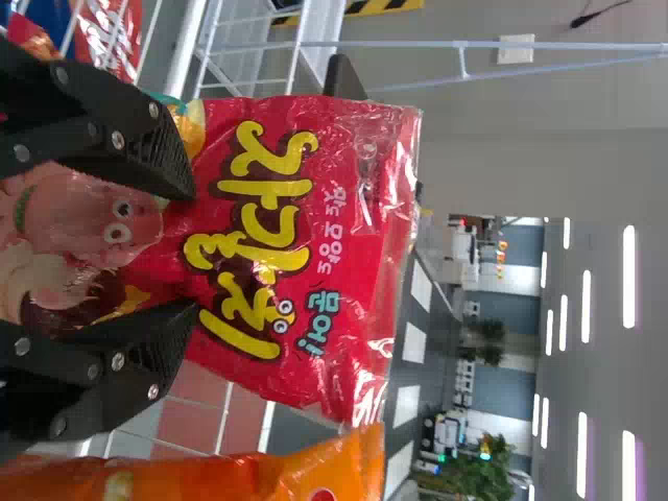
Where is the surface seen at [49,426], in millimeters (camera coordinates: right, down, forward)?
(-73, 45, 103)

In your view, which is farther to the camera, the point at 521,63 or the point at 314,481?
the point at 521,63

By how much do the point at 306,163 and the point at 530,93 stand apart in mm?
1486

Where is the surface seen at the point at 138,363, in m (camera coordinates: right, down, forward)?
(-0.065, 0.038, 0.133)

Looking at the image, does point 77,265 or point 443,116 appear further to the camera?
point 443,116

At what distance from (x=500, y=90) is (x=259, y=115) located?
1479mm

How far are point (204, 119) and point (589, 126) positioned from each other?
1.476 meters

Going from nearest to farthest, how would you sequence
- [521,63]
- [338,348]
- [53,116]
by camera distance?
[53,116], [338,348], [521,63]

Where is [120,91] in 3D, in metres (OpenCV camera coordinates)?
(-0.067, -0.049, 0.126)

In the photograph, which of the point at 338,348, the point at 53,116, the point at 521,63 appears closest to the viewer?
the point at 53,116

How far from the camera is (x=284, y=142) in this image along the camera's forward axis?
0.595ft

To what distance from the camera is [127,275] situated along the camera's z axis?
0.561ft

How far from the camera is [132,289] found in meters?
0.174

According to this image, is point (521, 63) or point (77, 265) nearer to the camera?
point (77, 265)

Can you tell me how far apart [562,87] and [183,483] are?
62.46 inches

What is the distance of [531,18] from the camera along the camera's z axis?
58.83 inches

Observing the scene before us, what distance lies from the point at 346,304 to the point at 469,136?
1449 millimetres

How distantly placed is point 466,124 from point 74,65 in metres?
1.526

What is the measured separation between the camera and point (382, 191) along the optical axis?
0.177 metres

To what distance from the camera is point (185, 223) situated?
173 mm

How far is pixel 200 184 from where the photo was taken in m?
0.179

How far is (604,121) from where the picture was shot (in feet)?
4.307

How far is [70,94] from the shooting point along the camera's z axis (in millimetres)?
109
